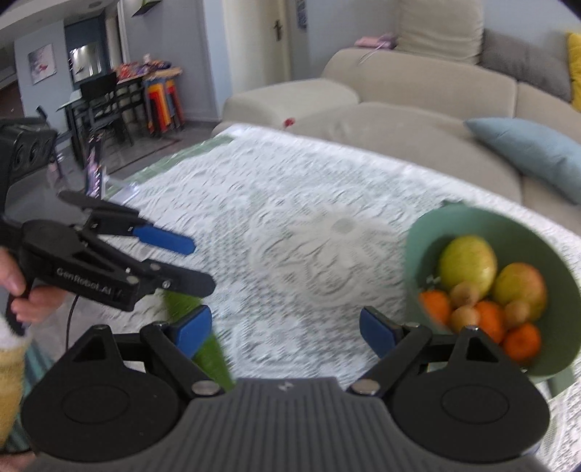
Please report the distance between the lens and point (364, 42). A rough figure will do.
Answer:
1094 mm
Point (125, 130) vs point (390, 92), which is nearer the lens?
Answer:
point (390, 92)
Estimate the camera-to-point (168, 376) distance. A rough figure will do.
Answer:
64 mm
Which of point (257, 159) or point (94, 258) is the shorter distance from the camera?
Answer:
point (94, 258)
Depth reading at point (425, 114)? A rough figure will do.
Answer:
835 mm
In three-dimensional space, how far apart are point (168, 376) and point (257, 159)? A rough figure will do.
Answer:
548 mm
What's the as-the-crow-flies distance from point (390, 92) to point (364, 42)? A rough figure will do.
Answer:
363 mm
